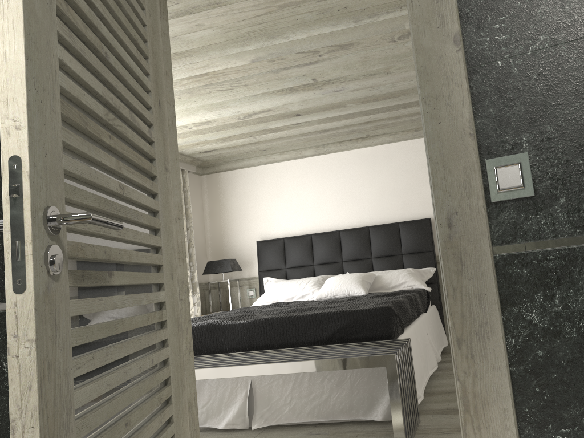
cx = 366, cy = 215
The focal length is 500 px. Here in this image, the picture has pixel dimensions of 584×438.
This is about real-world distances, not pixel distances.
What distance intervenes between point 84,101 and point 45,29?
0.21 m

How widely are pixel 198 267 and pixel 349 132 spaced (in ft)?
9.25

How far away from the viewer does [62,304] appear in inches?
41.4

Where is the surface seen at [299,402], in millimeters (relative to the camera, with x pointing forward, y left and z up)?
(3567, 481, -1339)

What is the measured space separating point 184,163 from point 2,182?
584 centimetres

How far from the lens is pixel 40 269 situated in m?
0.98

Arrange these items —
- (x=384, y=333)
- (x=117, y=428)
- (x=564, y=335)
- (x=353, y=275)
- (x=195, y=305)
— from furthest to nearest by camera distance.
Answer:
(x=195, y=305) > (x=353, y=275) > (x=384, y=333) > (x=564, y=335) > (x=117, y=428)

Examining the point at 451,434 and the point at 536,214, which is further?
the point at 451,434

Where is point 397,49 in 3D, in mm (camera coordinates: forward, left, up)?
(4025, -248, 1341)

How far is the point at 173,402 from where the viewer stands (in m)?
1.77

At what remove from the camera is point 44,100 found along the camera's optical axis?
3.49 feet

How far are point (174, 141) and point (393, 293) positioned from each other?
320 cm

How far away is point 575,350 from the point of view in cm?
137

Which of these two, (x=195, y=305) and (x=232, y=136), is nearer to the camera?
(x=232, y=136)

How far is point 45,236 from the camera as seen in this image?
101 centimetres

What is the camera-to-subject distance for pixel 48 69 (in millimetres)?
1094

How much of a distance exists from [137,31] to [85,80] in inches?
25.1

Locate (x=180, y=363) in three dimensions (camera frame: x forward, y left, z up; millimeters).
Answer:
(1905, 712, -567)

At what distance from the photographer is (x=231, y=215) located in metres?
7.08

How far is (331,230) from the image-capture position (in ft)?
22.0

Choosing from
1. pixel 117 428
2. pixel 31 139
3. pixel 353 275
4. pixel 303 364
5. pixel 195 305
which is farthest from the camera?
pixel 195 305

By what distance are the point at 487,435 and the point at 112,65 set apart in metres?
1.55

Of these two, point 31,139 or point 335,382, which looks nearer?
point 31,139
